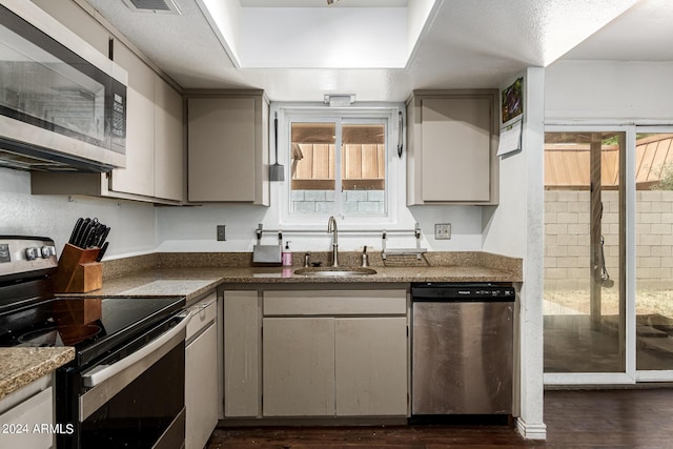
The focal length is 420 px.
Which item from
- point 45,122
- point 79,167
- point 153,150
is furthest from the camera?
point 153,150

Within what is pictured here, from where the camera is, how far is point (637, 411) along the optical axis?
2.60 m

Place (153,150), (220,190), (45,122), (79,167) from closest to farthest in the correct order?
(45,122) < (79,167) < (153,150) < (220,190)

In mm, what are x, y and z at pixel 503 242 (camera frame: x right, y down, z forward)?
(1051, 113, 2627)

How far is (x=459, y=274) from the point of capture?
2.42 metres

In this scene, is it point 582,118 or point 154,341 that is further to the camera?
point 582,118

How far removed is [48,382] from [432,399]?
197 centimetres

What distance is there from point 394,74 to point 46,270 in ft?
6.51

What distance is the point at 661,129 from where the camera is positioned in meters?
2.98

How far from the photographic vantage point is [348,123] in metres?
3.12

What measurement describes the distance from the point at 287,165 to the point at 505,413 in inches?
83.9

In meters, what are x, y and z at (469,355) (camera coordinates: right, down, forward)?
(0.76, 0.75, 2.37)

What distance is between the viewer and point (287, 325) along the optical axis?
237 centimetres

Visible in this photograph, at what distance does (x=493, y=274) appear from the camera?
2422mm

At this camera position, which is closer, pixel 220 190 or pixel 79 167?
pixel 79 167

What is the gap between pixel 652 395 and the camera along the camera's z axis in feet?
9.29

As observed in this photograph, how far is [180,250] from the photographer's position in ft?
9.70

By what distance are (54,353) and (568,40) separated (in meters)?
2.35

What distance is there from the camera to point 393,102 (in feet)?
9.86

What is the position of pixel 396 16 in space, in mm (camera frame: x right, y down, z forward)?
(332, -1143, 2287)

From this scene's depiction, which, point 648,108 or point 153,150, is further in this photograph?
point 648,108

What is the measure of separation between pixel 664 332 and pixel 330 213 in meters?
2.60

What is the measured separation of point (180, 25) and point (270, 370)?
1818mm
